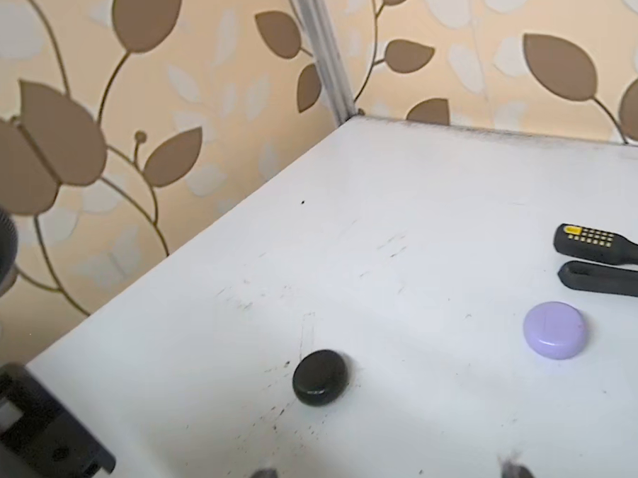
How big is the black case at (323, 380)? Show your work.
Real span ≈ 4.7 cm
Edge pixels: (302, 359), (339, 396)
Apparent span = √((339 − 302)² + (396 − 359)²) = 52 px
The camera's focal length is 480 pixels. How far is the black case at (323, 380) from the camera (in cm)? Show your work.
Depth = focal length × real span / apparent span = 480 × 4.7 / 52 = 43.4 cm
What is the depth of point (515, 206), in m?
0.556
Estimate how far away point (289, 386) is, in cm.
43.5
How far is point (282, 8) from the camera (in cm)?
81.2
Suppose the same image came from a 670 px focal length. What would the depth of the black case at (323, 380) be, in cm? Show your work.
Depth = focal length × real span / apparent span = 670 × 4.7 / 52 = 60.6 cm
